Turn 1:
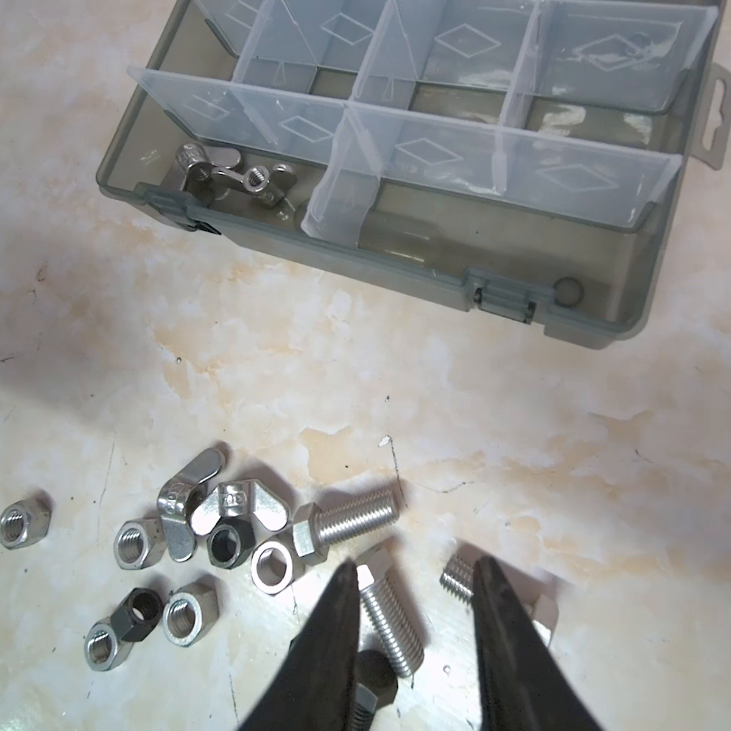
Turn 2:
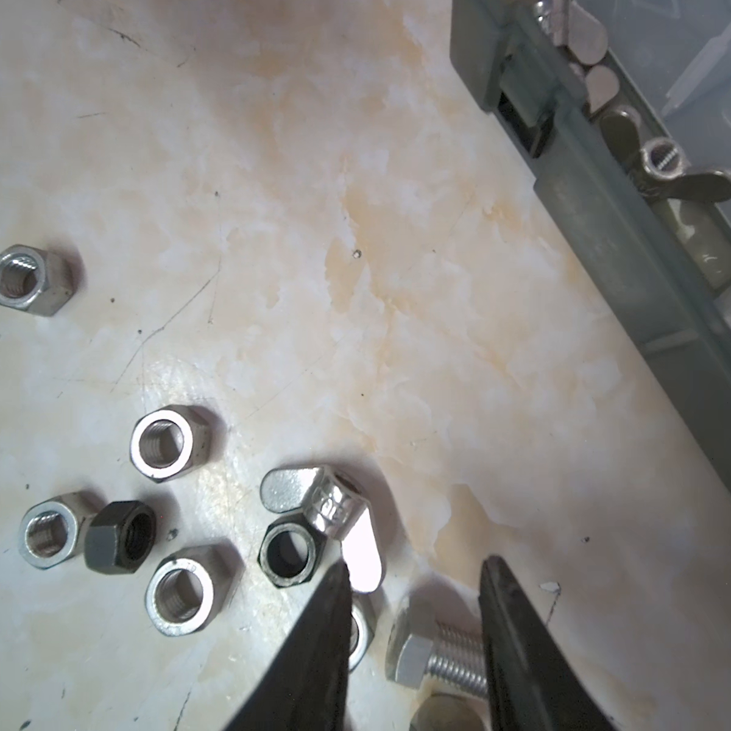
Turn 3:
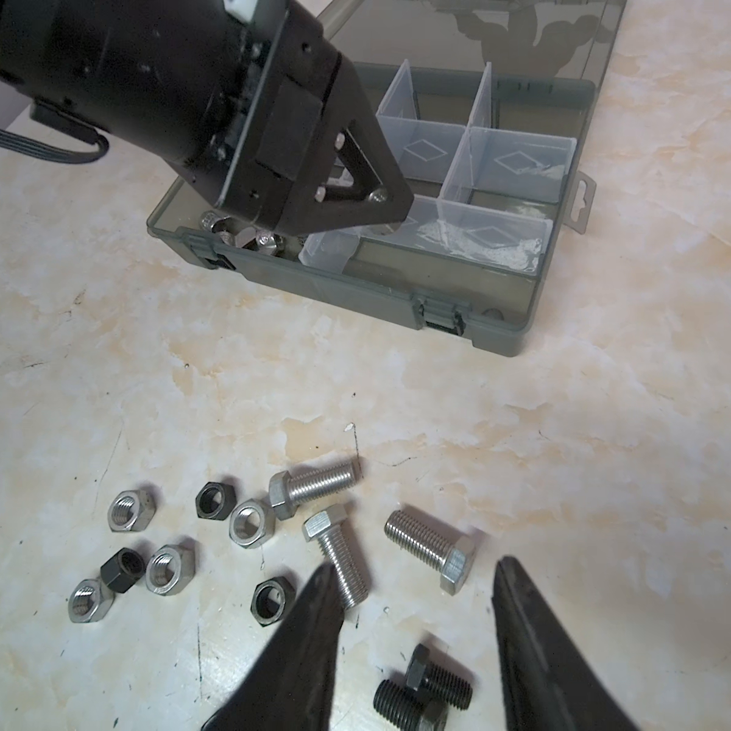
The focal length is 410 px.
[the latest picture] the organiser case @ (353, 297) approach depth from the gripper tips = 7.9 in
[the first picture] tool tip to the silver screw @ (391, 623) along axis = 2.0 in
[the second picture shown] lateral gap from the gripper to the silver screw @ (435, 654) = Right by 0.3 in
